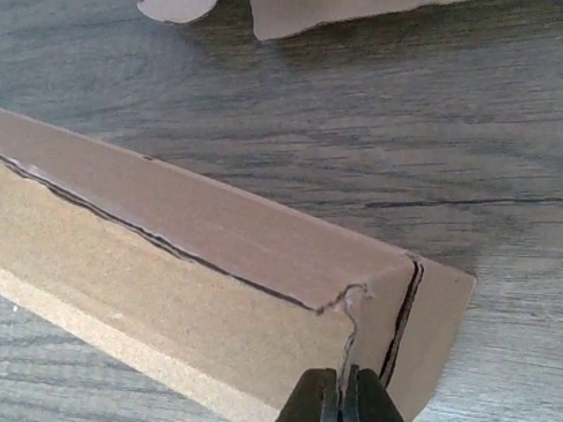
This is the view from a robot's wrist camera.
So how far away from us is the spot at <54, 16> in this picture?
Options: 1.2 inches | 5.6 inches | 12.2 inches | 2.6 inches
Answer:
12.2 inches
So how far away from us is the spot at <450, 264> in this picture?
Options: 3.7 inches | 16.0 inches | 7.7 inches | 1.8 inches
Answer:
7.7 inches
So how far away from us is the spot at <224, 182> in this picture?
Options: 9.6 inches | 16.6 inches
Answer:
9.6 inches
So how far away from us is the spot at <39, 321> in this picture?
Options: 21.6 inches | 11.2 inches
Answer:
11.2 inches
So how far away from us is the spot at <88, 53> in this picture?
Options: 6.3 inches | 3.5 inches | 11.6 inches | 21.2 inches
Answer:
11.6 inches
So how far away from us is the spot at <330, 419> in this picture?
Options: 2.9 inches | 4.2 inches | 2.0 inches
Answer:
2.9 inches
